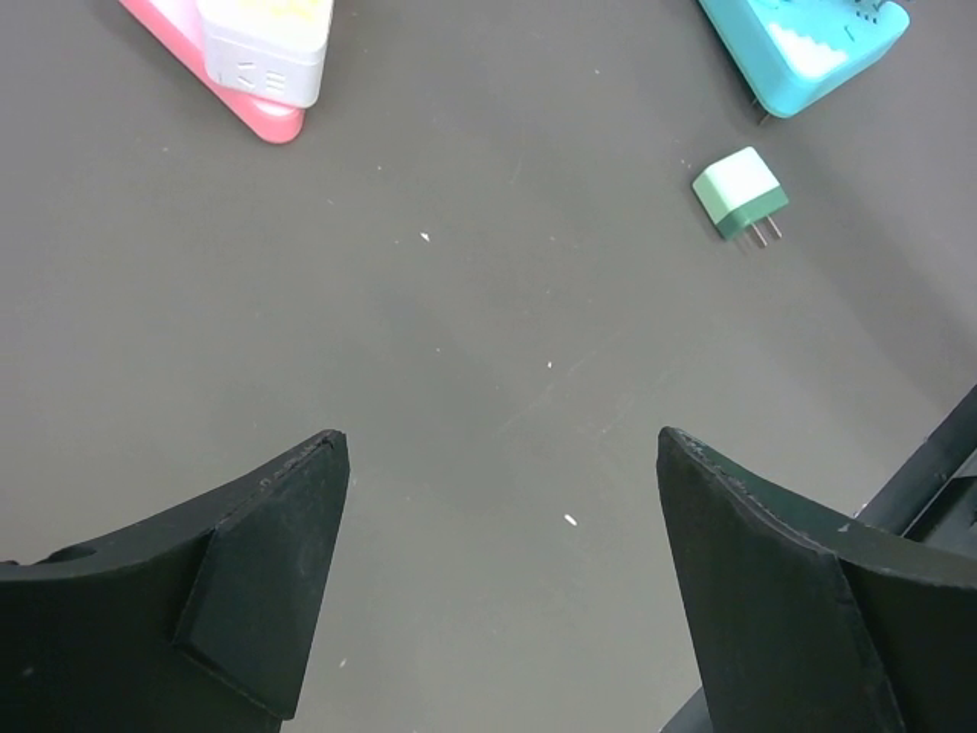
Could you work out how far sideways the hand has to go to line up with the teal plug seen at 738,190?
Answer:
I'd say 5.8in to the right.
Give the horizontal offset in the image from the fingertips to the white plug seen at 263,45.
Answer:
That's 4.4in to the left.
Find the distance between the teal plug seen at 738,190 and the camera.
Answer:
Looks like 14.5in.
What forward advance puts the fingertips level with the white plug seen at 263,45?
Answer:
8.4in forward.
